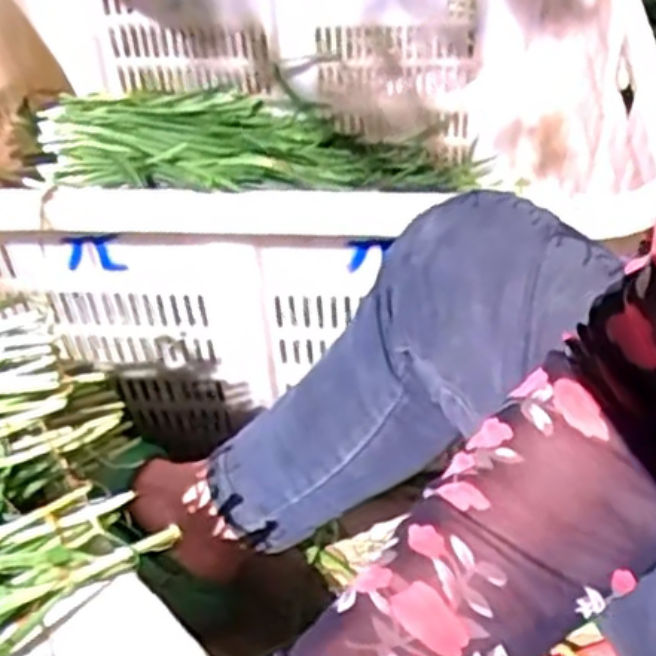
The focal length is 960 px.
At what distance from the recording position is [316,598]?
2.673 feet

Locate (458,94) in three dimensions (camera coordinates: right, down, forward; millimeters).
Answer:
(151, -267, 1113)

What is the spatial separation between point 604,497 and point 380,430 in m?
0.310

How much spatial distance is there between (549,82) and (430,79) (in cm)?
13.4

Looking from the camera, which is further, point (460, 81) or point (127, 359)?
point (460, 81)

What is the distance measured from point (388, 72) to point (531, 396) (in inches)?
31.94

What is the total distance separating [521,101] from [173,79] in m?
0.394

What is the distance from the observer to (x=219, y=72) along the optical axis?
3.644 feet

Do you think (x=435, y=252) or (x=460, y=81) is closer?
(x=435, y=252)

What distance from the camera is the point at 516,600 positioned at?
0.338m

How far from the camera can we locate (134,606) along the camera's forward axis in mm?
608

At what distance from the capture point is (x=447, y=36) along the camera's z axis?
3.529ft

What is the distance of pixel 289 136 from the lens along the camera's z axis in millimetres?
1116

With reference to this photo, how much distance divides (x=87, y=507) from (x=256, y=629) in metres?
0.250

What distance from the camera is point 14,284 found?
756mm

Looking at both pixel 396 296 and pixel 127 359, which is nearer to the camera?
pixel 396 296

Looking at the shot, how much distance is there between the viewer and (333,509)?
28.05 inches

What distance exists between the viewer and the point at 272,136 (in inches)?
43.51

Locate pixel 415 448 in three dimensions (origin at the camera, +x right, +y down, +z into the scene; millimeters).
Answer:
(61, 84, 658)

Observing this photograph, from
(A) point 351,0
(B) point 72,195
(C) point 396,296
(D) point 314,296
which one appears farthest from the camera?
(A) point 351,0

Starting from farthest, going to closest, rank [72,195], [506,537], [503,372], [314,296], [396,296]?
[314,296] > [72,195] > [396,296] > [503,372] > [506,537]

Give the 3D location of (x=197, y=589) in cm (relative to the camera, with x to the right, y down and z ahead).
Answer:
(-10.8, 21.6, 77.8)

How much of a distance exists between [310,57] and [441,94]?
15.6 cm
